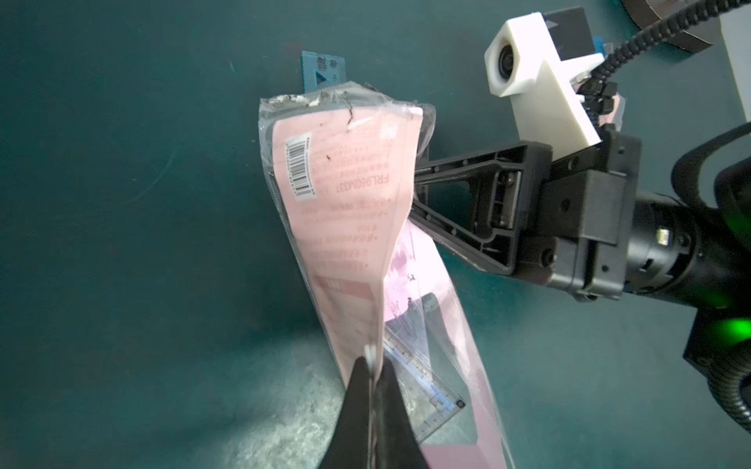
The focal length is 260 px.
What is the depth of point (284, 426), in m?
0.141
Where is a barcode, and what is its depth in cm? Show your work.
Location: (298, 145)
Edges: (297, 136), (303, 199)
Size in pixels = √((303 - 297)² + (199 - 136)²) = 63 px
True size ≈ 2.5 cm
Depth = focal length × true size / size in pixels = 260 × 2.5 / 63 = 10.3 cm
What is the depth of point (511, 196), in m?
0.135
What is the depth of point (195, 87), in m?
0.151
